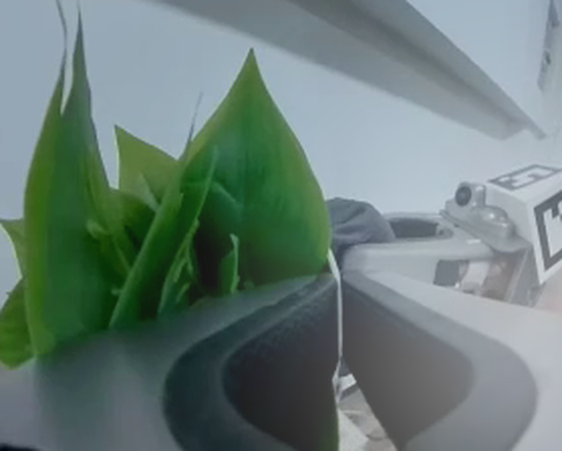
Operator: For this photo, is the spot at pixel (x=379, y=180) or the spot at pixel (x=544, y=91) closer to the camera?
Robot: the spot at pixel (x=379, y=180)
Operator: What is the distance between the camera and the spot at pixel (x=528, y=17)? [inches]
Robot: 31.6 in
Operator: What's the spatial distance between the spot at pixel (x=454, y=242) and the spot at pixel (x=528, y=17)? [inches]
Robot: 54.9 in
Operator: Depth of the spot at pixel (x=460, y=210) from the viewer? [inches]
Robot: 8.9 in
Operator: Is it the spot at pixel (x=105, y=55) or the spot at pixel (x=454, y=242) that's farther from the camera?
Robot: the spot at pixel (x=105, y=55)
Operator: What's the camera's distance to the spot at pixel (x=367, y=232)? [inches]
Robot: 7.7 in
